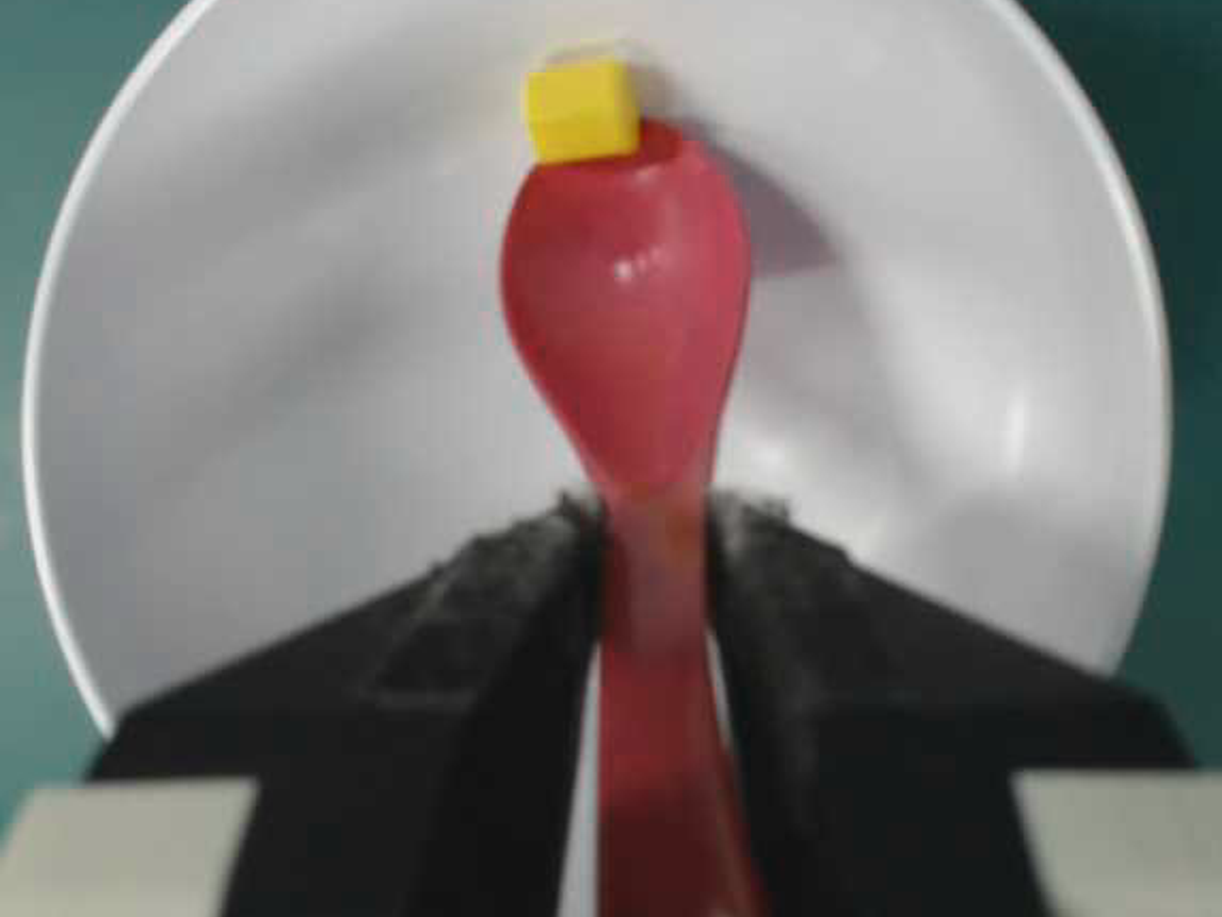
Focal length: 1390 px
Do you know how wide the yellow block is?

approximately 1.5 centimetres

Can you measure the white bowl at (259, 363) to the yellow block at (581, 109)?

approximately 6.0 centimetres

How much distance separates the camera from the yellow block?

approximately 19.2 centimetres

